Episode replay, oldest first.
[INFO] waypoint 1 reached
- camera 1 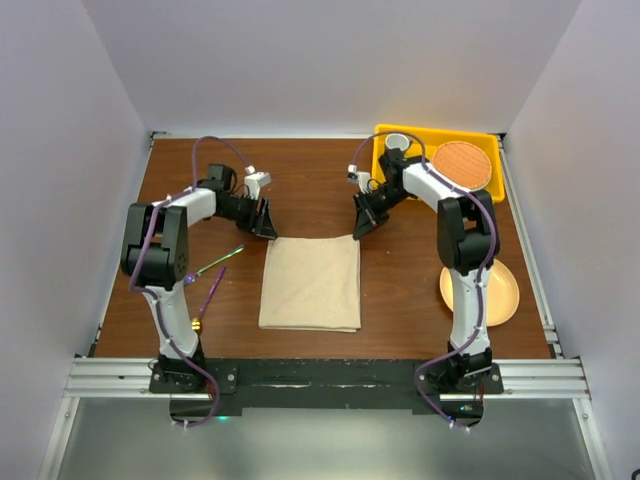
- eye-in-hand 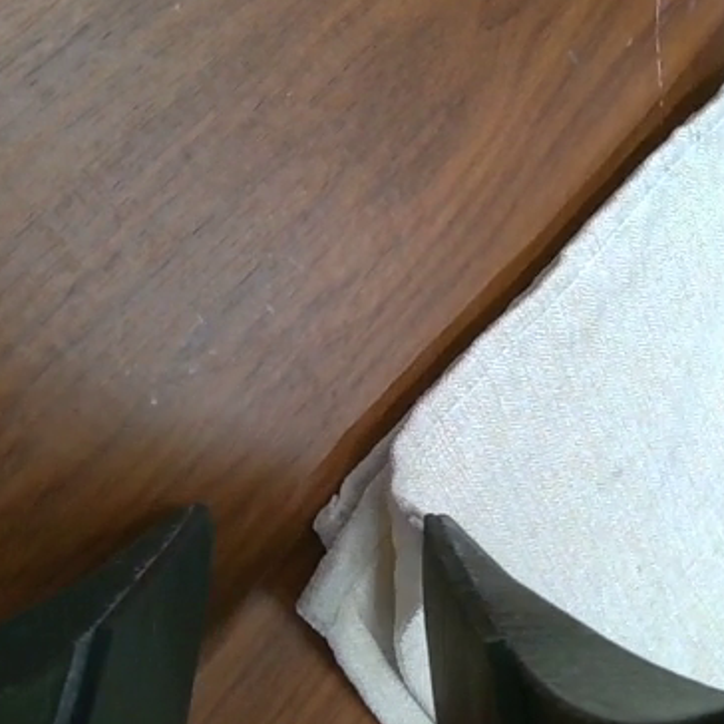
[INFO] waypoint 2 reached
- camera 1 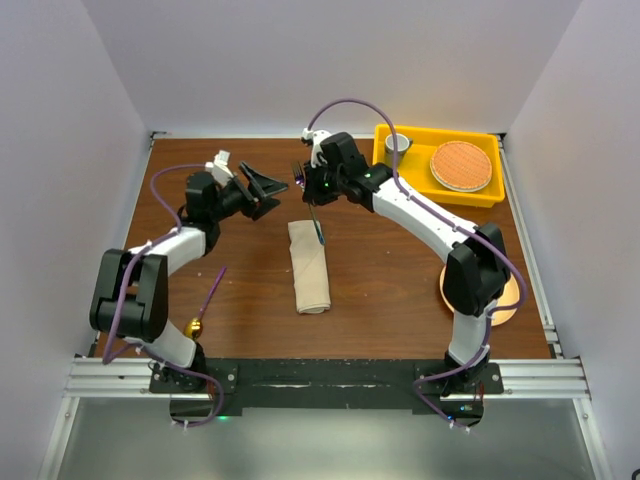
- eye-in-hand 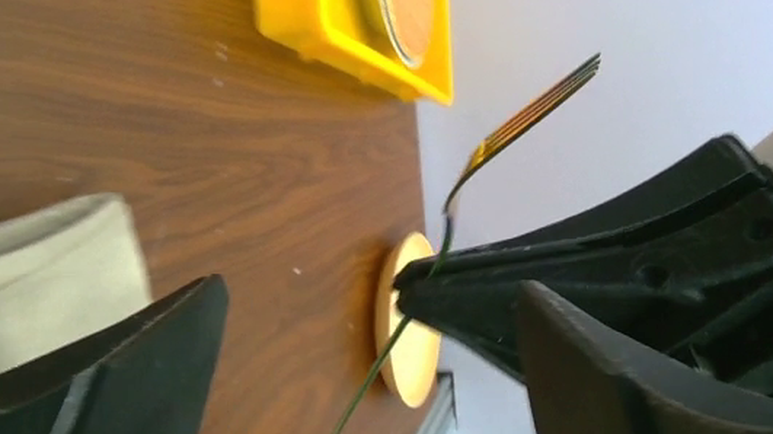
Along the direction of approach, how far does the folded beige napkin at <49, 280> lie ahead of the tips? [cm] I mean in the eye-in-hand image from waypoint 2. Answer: ~4.1 centimetres
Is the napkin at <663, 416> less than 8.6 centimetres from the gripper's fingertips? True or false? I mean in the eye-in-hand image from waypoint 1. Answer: false
